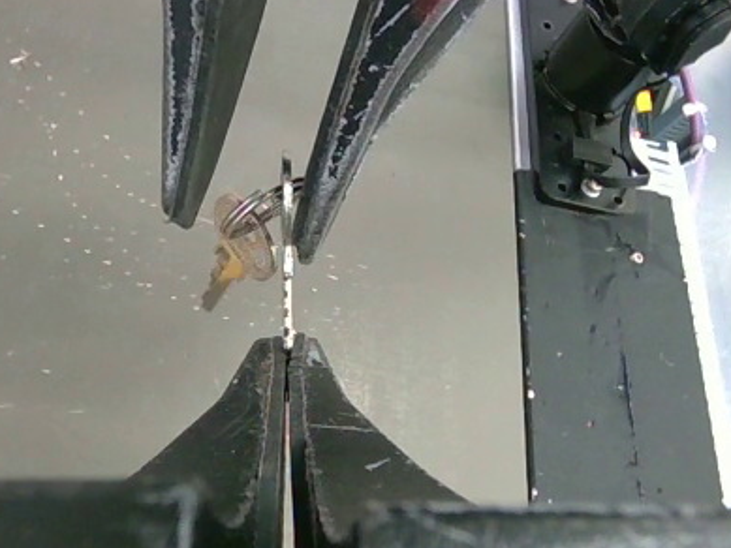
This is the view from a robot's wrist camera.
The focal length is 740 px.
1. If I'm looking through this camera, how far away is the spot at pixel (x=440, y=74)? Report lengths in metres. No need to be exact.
0.50
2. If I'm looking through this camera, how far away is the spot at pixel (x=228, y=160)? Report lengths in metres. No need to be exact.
0.42
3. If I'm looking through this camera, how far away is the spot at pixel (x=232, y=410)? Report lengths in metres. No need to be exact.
0.10
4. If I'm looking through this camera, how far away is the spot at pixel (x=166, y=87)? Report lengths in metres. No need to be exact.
0.12
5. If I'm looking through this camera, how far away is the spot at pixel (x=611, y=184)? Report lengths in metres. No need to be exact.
0.49
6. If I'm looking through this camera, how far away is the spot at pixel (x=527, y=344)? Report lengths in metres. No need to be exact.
0.43
